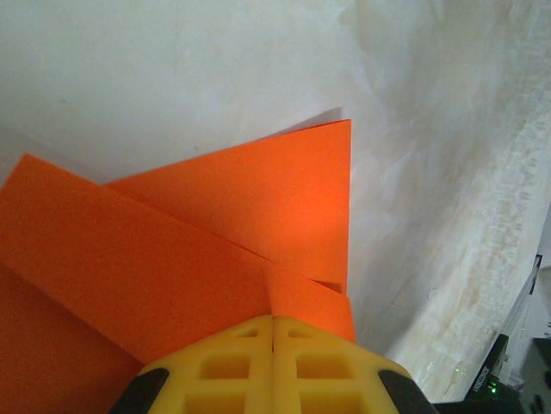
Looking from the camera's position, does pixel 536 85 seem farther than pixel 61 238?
Yes

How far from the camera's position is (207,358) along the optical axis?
70 mm

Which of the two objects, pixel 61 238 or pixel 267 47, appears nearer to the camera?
pixel 61 238

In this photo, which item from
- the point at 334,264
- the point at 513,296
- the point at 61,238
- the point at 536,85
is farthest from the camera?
the point at 513,296

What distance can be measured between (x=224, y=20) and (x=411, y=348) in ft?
0.643

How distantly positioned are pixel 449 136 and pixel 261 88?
4.71 inches

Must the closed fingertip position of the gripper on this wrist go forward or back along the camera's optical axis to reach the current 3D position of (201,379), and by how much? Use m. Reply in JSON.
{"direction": "back", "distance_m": 0.033}

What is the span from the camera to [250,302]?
85 mm

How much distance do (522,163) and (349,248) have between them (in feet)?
0.852

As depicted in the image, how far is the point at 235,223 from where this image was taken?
2.99 inches

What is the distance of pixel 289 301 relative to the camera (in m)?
0.096

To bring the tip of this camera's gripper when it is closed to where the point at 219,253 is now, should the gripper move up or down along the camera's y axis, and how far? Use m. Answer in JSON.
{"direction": "up", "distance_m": 0.025}

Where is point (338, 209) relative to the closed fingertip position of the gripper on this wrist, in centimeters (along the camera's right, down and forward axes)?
(2.0, -3.4, 0.9)

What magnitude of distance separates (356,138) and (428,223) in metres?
0.083

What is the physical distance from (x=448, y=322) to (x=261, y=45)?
0.243 m

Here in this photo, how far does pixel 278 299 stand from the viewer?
0.302 feet

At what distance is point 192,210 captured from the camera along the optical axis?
2.65 inches

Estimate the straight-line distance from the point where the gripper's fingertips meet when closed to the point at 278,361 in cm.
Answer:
2.7

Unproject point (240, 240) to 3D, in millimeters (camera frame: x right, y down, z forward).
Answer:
(-7, 7, 78)

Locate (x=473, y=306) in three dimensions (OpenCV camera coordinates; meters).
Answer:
(0.174, 0.082, 0.286)

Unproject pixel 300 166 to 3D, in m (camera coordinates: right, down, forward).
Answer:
(0.008, -0.011, 0.087)

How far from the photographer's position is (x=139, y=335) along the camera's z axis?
6.5 centimetres

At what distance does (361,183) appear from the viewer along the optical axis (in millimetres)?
112

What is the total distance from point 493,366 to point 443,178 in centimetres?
39.1

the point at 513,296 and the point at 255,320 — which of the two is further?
the point at 513,296

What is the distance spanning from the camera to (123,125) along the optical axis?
0.056 meters

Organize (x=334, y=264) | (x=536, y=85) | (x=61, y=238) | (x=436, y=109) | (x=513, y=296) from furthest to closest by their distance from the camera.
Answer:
(x=513, y=296) → (x=536, y=85) → (x=436, y=109) → (x=334, y=264) → (x=61, y=238)
